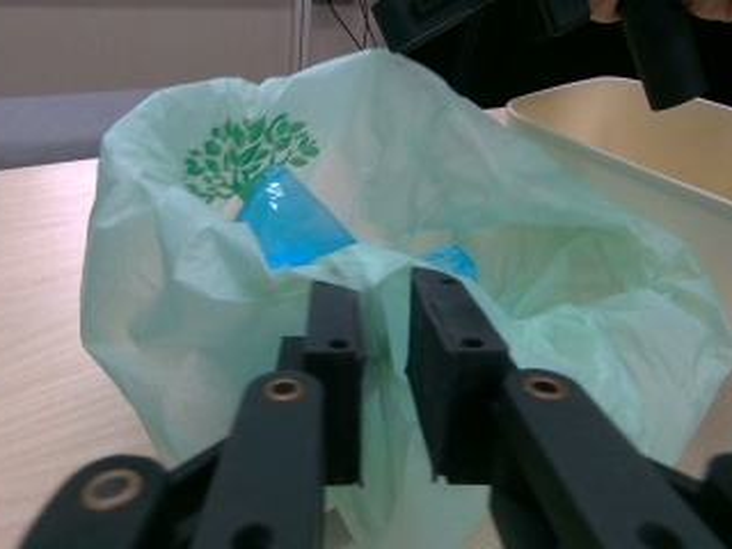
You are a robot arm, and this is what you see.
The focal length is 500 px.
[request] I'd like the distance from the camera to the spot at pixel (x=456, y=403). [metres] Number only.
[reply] 0.079
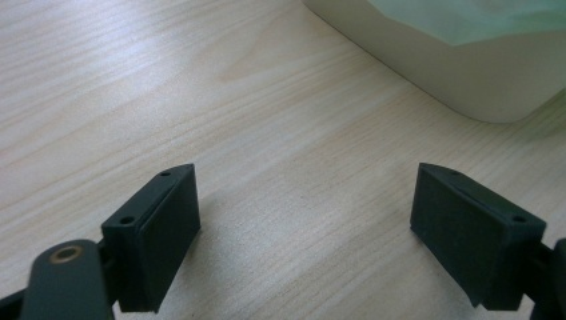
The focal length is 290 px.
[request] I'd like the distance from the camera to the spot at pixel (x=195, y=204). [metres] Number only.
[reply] 0.089
